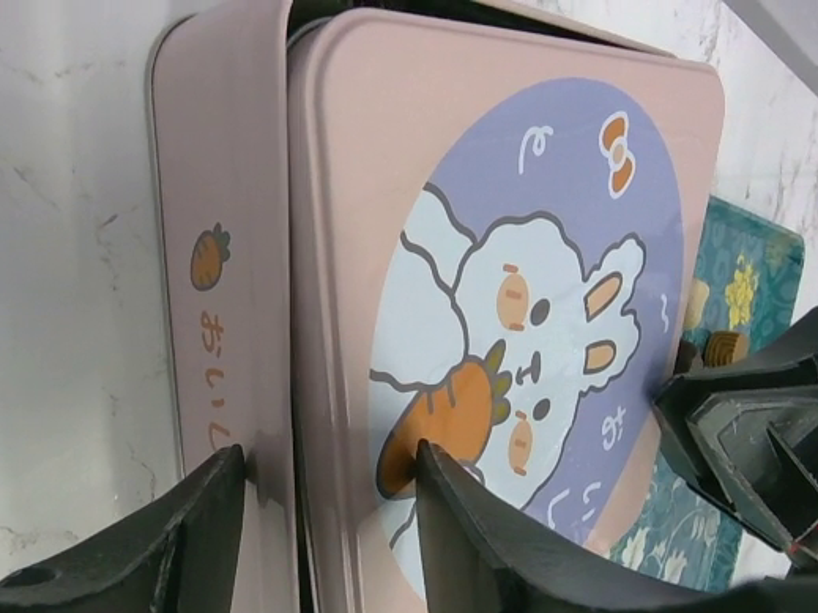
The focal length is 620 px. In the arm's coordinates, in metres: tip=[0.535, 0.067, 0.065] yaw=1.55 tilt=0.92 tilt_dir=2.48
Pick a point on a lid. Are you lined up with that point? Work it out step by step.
Lid: pixel (498, 188)
Spot straight below the gripper: (327, 457)
Error right in the picture ≈ 0.042 m
Error up in the picture ≈ 0.064 m
Picture right, in the arm's axes = (cos(yaw), sin(yaw)) = (cos(1.55), sin(1.55)) = (0.021, 1.000)
Picture up, in the arm's axes = (-sin(yaw), cos(yaw)) = (-1.000, 0.021)
Move = error right × picture right + error up × picture up = 0.042 × (0.021, 1.000) + 0.064 × (-1.000, 0.021) = (-0.063, 0.043) m
New position = tip + move = (0.535, 0.067) + (-0.063, 0.043) = (0.472, 0.110) m
Length of the move = √((-0.063)² + 0.043²) = 0.076 m
Lined up (within 0.02 m)? 0.076 ≥ 0.02, so no
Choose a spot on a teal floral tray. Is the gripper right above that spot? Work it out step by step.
Teal floral tray: pixel (683, 542)
Spot straight below the gripper: (327, 457)
Error right in the picture ≈ 0.389 m
Error up in the picture ≈ -0.164 m
Picture right, in the arm's axes = (cos(yaw), sin(yaw)) = (cos(1.55), sin(1.55)) = (0.021, 1.000)
Picture up, in the arm's axes = (-sin(yaw), cos(yaw)) = (-1.000, 0.021)
Move = error right × picture right + error up × picture up = 0.389 × (0.021, 1.000) + (-0.164) × (-1.000, 0.021) = (0.172, 0.386) m
New position = tip + move = (0.535, 0.067) + (0.172, 0.386) = (0.707, 0.453) m
Length of the move = √(0.172² + 0.386²) = 0.423 m
Lined up (within 0.02 m)? 0.423 ≥ 0.02, so no
